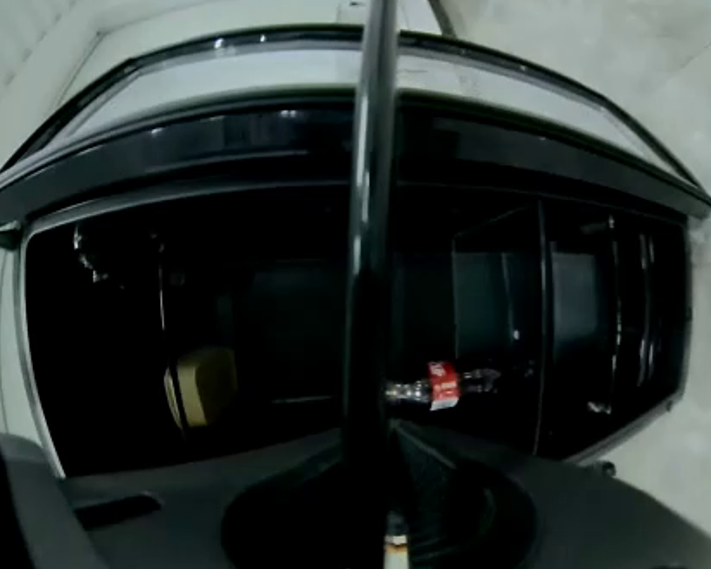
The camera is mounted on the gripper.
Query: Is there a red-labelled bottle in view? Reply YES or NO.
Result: YES
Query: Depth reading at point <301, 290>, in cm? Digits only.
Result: 51.9
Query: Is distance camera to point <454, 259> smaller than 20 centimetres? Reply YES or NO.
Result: NO
